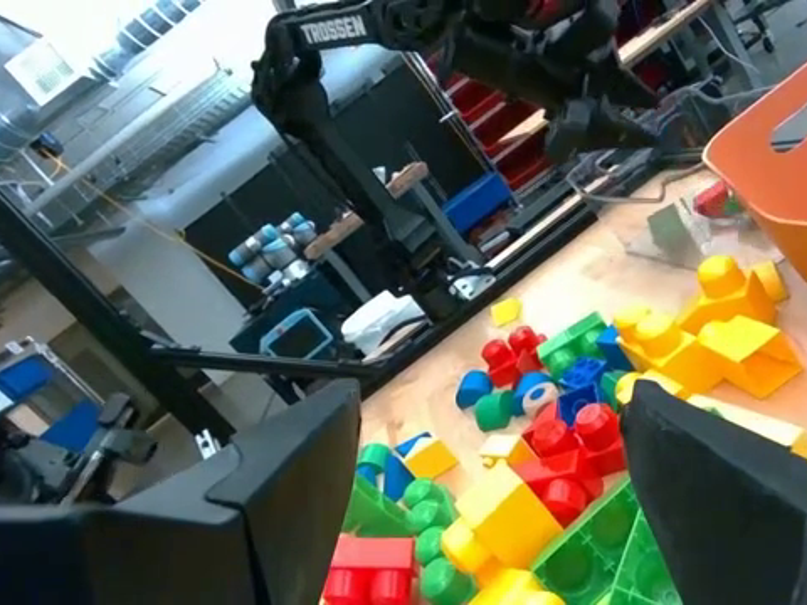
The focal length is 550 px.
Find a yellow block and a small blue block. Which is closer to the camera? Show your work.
Yellow block: pixel (511, 521), depth ≈ 29.1 cm
Small blue block: pixel (473, 387), depth ≈ 54.7 cm
Compare the depths: 29.1 < 54.7
Closer: yellow block
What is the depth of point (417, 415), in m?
0.61
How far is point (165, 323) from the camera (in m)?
4.46
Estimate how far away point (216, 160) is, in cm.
445.2
